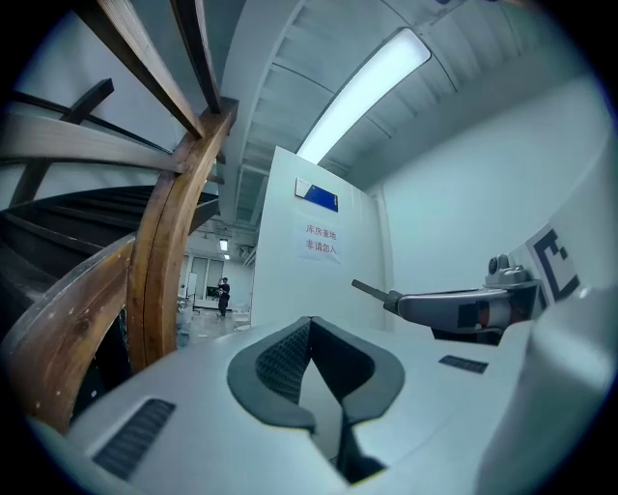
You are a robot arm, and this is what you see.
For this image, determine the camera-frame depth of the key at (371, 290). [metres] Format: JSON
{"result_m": 0.161}
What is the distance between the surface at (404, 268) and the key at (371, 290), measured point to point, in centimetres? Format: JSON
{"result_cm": 89.6}
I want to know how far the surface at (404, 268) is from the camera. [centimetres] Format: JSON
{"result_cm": 86.1}
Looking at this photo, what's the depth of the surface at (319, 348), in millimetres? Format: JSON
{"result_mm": 90}
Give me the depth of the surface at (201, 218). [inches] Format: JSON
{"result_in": 47.0}
